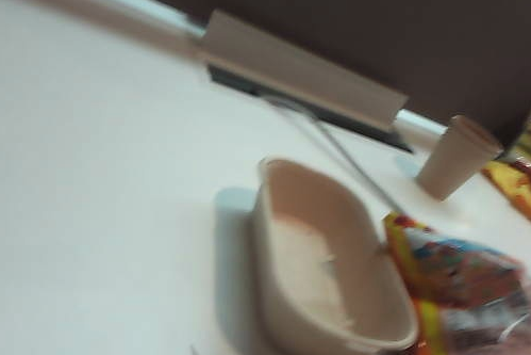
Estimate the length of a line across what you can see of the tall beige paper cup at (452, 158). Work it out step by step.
Physical size ≈ 11.8 cm
Edge pixels: (424, 187), (483, 128)
Size in the image = √((483 - 424)² + (187 - 128)²) = 83 px
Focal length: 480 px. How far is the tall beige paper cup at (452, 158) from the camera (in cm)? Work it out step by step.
Depth = focal length · physical size / size in the image = 480 · 11.8 / 83 = 68.2 cm
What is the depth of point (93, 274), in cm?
28.9
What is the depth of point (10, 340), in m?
0.235
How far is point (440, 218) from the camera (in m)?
0.639
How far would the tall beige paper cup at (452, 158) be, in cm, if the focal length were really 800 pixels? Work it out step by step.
Depth = focal length · physical size / size in the image = 800 · 11.8 / 83 = 113.7 cm
